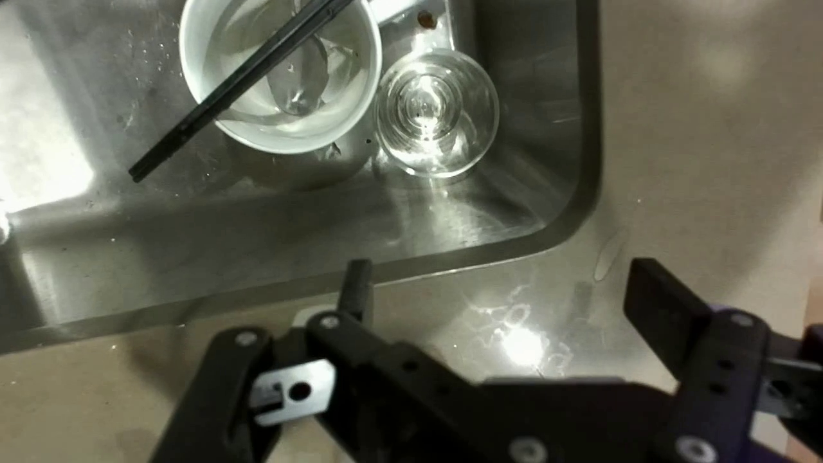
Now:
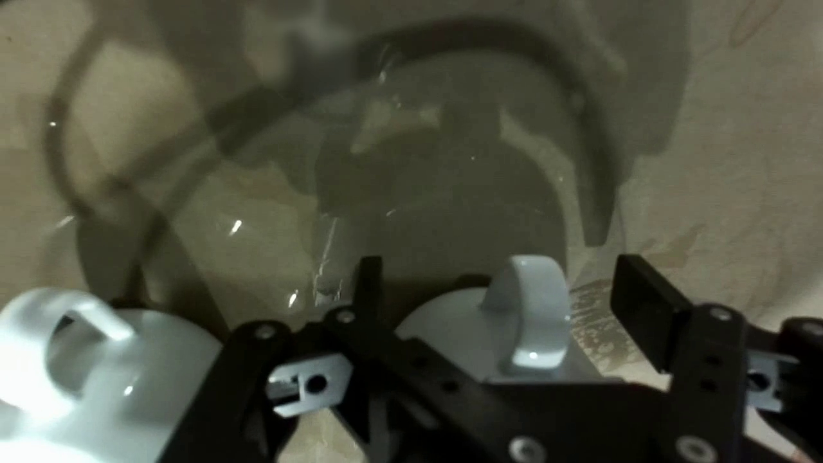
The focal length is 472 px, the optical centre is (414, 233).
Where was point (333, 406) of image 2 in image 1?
on the gripper
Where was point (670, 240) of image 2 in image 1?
hidden
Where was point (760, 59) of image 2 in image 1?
[621, 284]
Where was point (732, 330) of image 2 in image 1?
on the gripper
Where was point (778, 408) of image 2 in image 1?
on the gripper
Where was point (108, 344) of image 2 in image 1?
out of view
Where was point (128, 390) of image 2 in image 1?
out of view
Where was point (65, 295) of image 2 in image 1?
out of view
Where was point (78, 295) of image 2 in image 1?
out of view
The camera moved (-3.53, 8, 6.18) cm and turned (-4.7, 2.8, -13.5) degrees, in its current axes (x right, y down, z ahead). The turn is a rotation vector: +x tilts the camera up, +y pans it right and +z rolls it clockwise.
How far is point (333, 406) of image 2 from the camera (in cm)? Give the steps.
Same point in image 1: it moves with the camera, so can't triangulate
Estimated depth ≈ 12.0 cm
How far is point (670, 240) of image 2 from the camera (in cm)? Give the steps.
Same point in image 1: hidden, so can't triangulate
Estimated depth ≈ 17.6 cm
